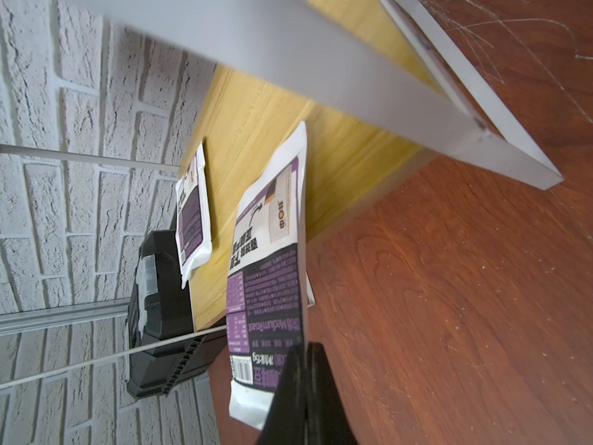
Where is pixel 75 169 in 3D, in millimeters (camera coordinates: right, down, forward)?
(-375, -84, 438)

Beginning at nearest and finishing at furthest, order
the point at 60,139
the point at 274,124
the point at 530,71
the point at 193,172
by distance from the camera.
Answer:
the point at 274,124 < the point at 530,71 < the point at 193,172 < the point at 60,139

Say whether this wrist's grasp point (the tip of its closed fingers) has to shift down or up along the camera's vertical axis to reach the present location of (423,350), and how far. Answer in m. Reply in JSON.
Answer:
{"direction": "down", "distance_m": 0.065}

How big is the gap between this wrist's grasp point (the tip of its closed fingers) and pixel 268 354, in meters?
0.02

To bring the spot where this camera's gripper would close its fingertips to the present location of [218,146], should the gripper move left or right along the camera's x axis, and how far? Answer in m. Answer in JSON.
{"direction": "left", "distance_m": 0.074}

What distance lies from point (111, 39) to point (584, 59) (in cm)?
47.7

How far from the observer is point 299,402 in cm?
6.7

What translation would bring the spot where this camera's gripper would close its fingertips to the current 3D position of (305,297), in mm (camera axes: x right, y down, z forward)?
(-1, -22, 0)

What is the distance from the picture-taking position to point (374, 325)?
279 mm

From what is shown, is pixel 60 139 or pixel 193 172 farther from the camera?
pixel 60 139

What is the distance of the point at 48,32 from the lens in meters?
0.30

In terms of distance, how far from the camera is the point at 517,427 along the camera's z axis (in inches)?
7.11

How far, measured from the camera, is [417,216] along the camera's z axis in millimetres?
244

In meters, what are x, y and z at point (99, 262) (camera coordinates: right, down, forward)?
(-0.481, 0.091, 0.633)

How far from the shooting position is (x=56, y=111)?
0.36 metres

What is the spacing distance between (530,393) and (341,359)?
18.5 cm

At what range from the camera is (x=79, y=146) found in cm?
41.2

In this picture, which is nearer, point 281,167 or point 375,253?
point 281,167

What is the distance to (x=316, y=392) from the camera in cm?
6.7

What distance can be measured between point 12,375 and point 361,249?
86.1 cm

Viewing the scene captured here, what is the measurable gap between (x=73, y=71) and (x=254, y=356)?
0.43 metres

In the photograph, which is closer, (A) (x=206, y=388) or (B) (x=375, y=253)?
(B) (x=375, y=253)

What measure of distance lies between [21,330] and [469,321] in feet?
3.20

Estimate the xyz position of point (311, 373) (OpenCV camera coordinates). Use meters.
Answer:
(0.005, 0.042, 0.075)

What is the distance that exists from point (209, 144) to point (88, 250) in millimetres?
536

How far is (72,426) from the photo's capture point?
608 millimetres

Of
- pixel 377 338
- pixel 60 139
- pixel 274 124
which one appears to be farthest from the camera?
pixel 60 139
